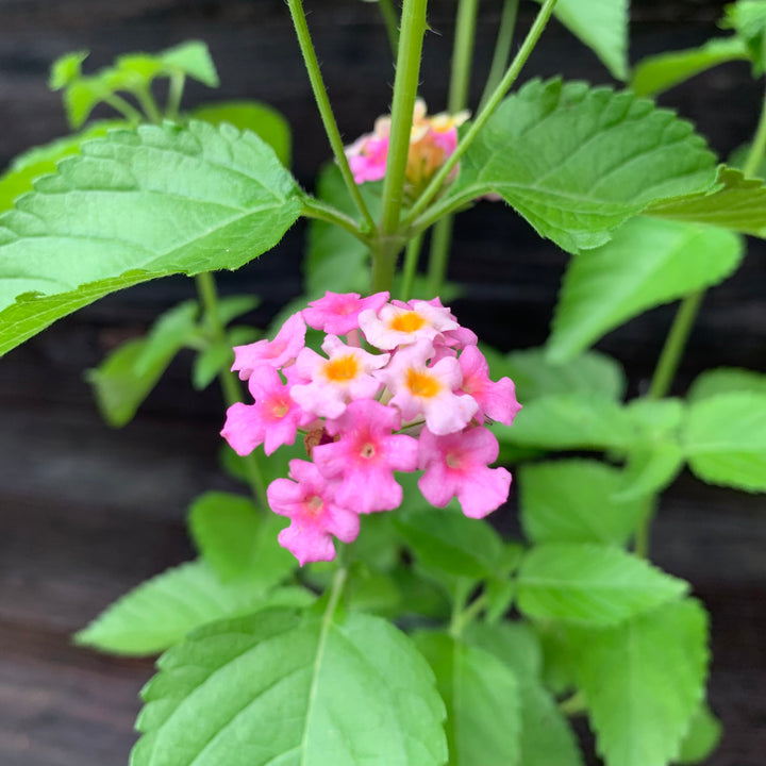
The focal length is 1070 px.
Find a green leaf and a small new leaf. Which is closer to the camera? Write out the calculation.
Green leaf: pixel (582, 161), depth ≈ 12.8 cm
Small new leaf: pixel (179, 610), depth ≈ 17.6 cm
Depths: 12.8 < 17.6
Closer: green leaf
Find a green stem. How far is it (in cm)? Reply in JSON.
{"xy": [229, 378], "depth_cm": 18.7}
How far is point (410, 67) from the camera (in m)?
0.117
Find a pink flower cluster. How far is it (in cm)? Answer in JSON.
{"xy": [370, 414], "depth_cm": 10.6}
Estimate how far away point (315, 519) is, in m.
0.110
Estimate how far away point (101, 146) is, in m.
0.123
